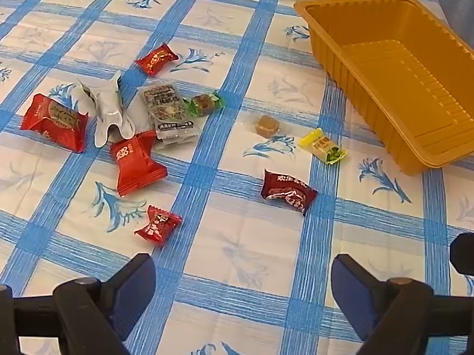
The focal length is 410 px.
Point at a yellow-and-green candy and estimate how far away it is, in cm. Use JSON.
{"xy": [322, 145], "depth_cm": 41.7}
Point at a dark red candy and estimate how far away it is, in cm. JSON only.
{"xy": [289, 192], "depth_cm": 36.9}
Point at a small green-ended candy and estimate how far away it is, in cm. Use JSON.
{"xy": [206, 103], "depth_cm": 43.4}
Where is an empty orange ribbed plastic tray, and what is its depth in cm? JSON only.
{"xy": [473, 144], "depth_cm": 37.1}
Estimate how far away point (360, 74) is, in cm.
41.3
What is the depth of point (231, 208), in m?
0.370
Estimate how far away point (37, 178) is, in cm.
36.2
